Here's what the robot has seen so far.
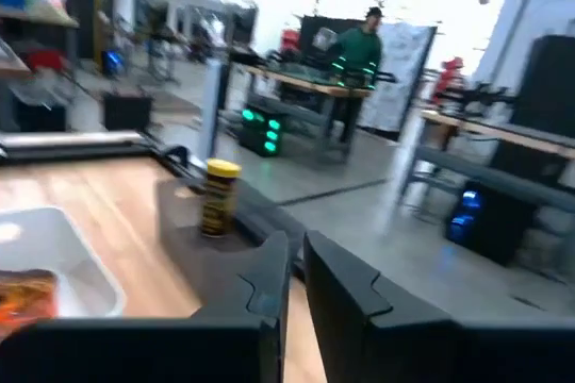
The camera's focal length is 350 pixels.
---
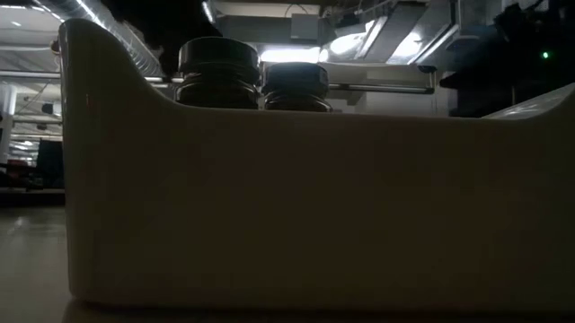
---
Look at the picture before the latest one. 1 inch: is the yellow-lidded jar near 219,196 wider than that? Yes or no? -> Yes.
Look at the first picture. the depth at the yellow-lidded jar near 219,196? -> About 20.4 inches.
